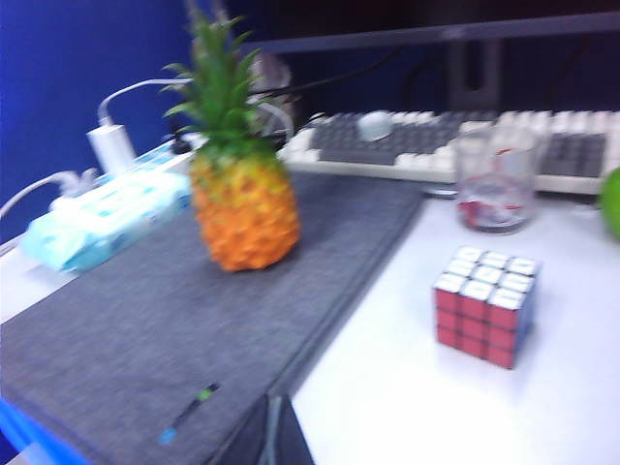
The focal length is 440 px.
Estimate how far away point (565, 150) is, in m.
0.484
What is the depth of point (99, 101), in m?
0.717
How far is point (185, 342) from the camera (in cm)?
35.7
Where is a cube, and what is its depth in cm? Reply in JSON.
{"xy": [485, 290], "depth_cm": 30.1}
